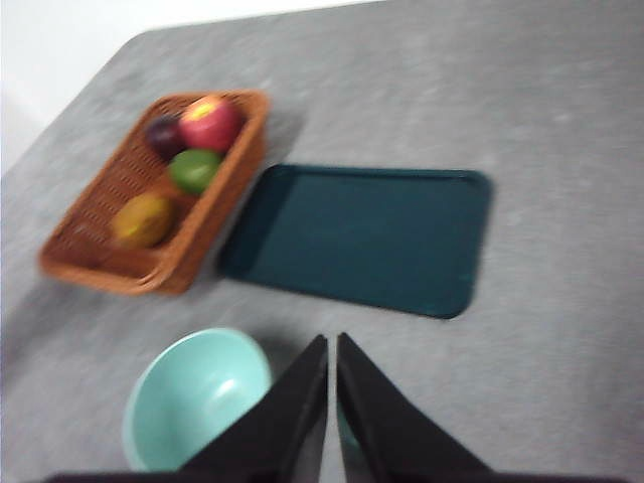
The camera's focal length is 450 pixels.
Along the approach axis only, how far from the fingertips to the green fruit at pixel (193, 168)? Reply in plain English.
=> The green fruit at pixel (193, 168): 40.3 centimeters.
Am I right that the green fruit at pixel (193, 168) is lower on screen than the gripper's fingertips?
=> No.
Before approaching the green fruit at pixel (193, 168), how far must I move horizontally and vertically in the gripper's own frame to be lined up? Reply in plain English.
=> Move 15.4 centimeters left and 3.8 centimeters down.
